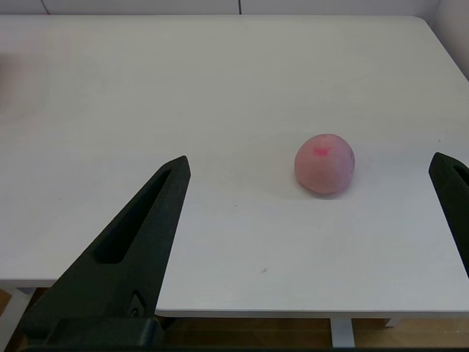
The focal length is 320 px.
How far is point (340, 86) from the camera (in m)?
0.431
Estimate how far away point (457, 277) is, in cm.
24.4
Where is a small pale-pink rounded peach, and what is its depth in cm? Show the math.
Location: (324, 159)
Endpoints: (294, 164), (354, 164)
Apparent size = 354 - 294 = 60 px
True size ≈ 5.6 cm
Distance from the camera = focal length * true size / apparent size = 320 * 5.6 / 60 = 29.9 cm
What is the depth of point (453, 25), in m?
0.529
